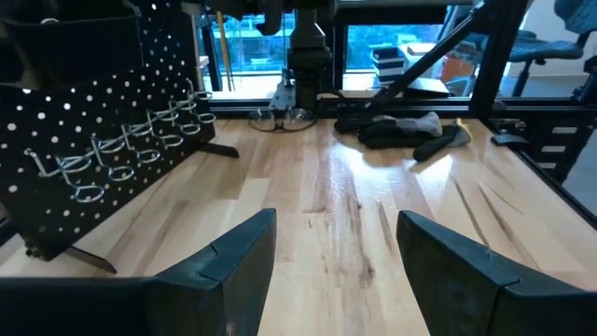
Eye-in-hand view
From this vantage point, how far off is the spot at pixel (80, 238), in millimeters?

346 mm

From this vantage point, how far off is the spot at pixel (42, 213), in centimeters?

30.3 cm

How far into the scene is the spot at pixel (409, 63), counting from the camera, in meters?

2.851 m

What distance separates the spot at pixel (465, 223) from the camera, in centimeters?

37.8 cm

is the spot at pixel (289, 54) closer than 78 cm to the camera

Yep

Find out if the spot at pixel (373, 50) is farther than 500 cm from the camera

Nope

